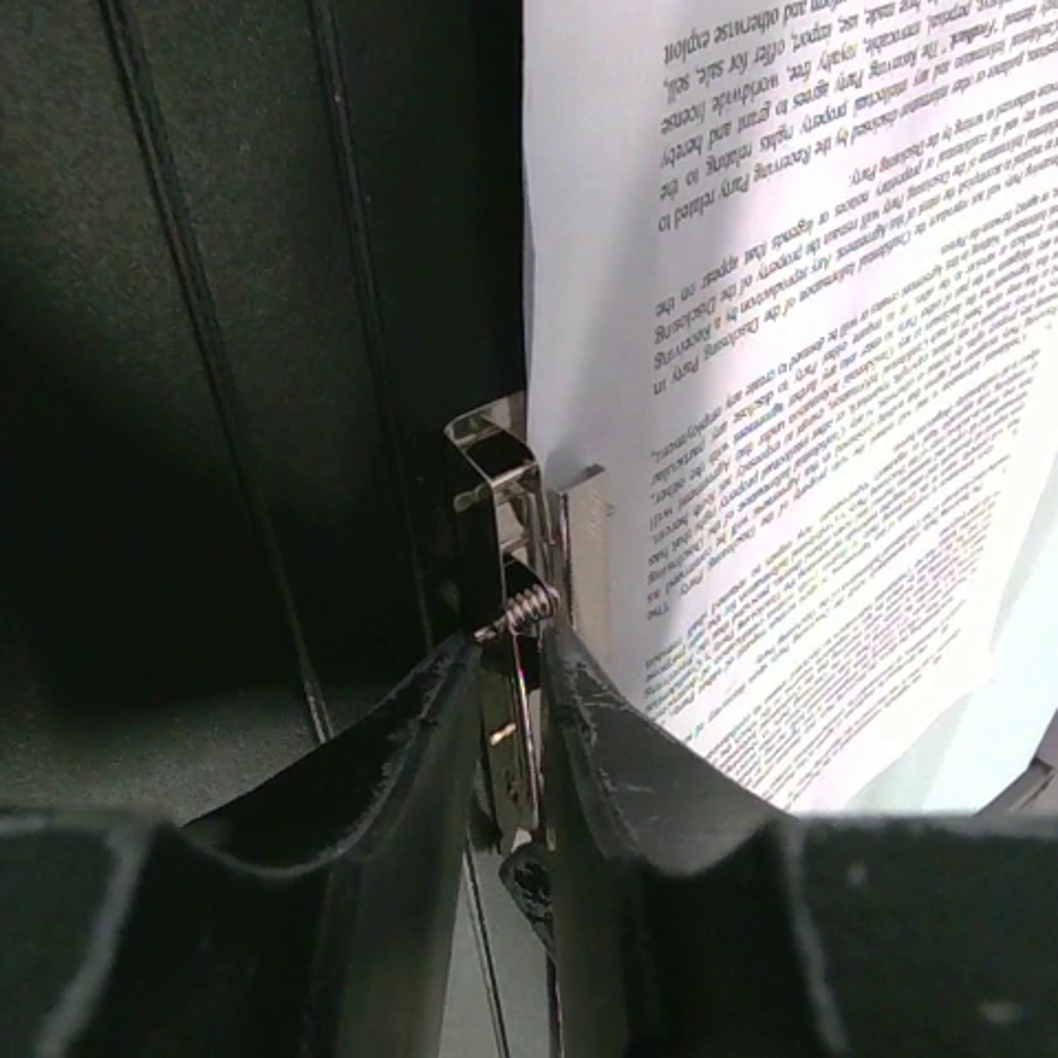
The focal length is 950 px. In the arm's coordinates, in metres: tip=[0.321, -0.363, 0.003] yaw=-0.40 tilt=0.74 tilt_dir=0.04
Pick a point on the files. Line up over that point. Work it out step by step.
Files: pixel (838, 375)
Where the gripper would land: (490, 651)
Gap right in the picture ≈ 0.088 m
Gap up in the picture ≈ 0.020 m
Picture right, in the arm's axes = (cos(yaw), sin(yaw)) = (cos(-0.40), sin(-0.40)) = (0.921, -0.389)
Picture up, in the arm's axes = (-sin(yaw), cos(yaw)) = (0.389, 0.921)
Move = gap right × picture right + gap up × picture up = 0.088 × (0.921, -0.389) + 0.020 × (0.389, 0.921) = (0.089, -0.016) m
Goal = tip + move = (0.321, -0.363) + (0.089, -0.016) = (0.410, -0.379) m
Length of the move = √(0.089² + (-0.016)²) = 0.090 m
Lined up already (within 0.02 m)? 0.090 ≥ 0.02, so no
